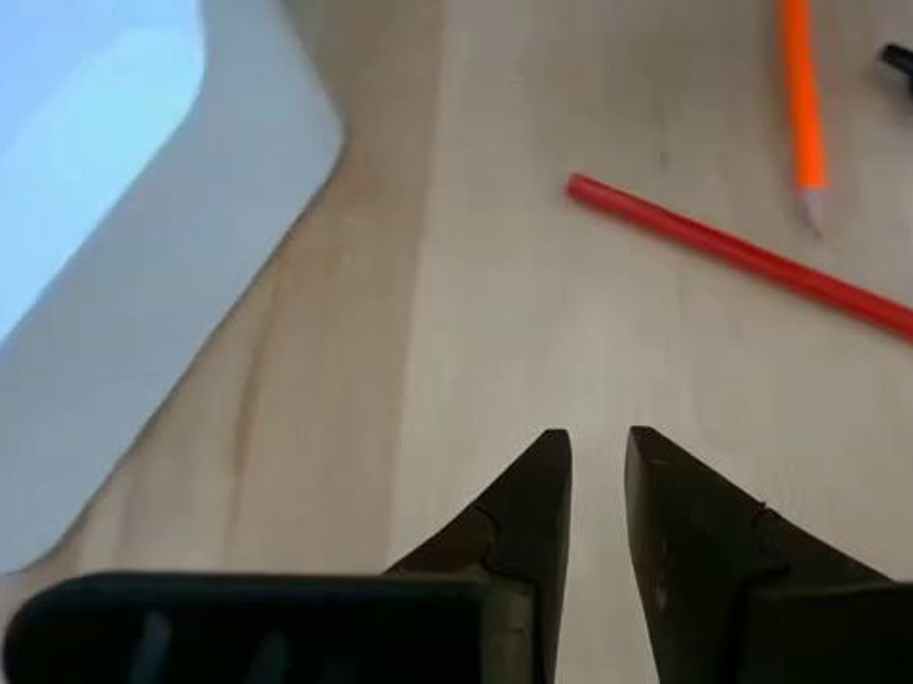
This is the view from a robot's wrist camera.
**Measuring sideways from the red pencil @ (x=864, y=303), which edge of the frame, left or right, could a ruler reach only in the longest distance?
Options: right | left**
left

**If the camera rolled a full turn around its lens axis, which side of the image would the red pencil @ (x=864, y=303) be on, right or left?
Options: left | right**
right

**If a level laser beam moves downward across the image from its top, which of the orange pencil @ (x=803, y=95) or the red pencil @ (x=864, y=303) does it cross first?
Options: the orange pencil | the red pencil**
the orange pencil

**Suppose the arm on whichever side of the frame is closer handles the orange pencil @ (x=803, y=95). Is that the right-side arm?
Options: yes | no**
yes

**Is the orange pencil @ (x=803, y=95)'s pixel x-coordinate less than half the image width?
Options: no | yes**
no

